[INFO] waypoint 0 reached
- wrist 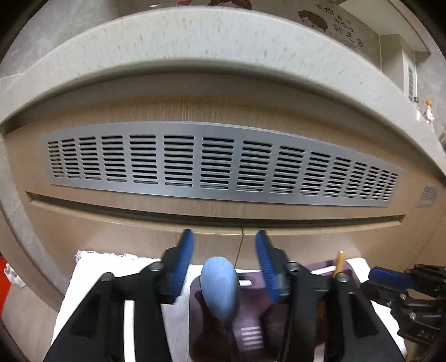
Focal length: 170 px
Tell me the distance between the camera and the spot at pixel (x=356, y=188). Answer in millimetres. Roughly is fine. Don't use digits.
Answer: One hundred eighty-six millimetres
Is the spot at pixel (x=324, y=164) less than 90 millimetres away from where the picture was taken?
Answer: No
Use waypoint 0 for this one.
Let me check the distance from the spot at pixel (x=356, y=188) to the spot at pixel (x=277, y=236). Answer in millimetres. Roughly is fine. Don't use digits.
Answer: One hundred thirty-one millimetres
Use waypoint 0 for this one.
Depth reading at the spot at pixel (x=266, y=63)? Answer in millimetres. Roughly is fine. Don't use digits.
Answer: Ninety-nine millimetres
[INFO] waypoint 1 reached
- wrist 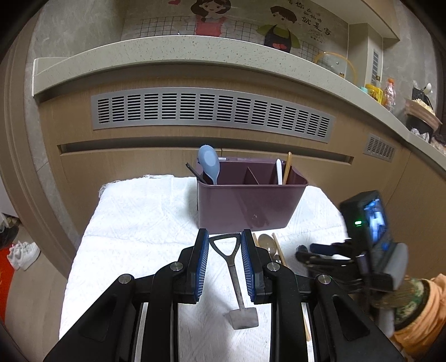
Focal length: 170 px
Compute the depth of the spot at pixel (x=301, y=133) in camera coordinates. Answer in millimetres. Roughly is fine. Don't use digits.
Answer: Three hundred seventy-seven millimetres
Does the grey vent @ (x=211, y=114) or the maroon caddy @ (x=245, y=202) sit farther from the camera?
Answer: The grey vent
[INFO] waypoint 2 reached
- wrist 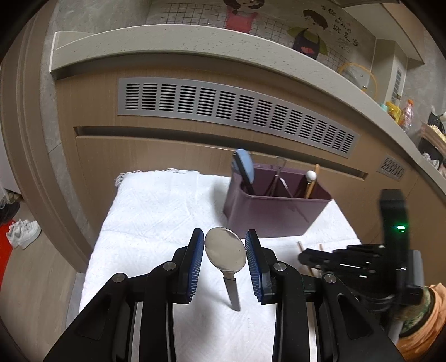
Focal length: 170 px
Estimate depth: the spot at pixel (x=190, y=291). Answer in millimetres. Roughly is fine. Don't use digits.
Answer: Seventy-two millimetres
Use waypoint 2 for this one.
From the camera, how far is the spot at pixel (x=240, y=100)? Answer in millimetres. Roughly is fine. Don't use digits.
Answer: Two hundred ninety-seven millimetres
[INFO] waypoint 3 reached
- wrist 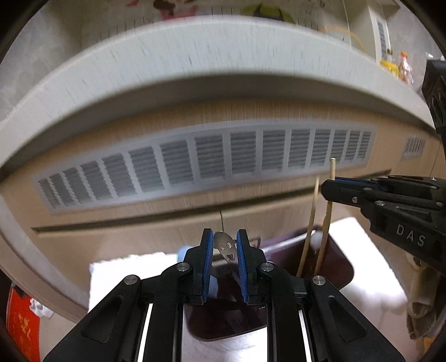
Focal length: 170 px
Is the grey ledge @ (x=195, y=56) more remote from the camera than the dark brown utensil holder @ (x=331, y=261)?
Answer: No
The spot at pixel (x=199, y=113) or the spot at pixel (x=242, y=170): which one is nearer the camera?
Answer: The spot at pixel (x=199, y=113)
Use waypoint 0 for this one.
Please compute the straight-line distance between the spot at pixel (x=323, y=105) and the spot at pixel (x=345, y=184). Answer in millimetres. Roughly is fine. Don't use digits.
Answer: One hundred four millimetres
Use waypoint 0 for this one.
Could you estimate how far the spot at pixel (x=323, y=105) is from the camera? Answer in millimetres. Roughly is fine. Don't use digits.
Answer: One hundred thirty-five millimetres
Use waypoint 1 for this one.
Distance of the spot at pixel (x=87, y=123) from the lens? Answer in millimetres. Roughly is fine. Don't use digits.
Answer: Two hundred seventy-six millimetres
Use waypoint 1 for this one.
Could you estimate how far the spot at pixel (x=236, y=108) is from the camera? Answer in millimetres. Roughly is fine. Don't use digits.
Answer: Three hundred twenty-six millimetres
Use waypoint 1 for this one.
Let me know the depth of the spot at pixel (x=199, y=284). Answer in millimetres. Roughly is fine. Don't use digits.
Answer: Seventy-five millimetres
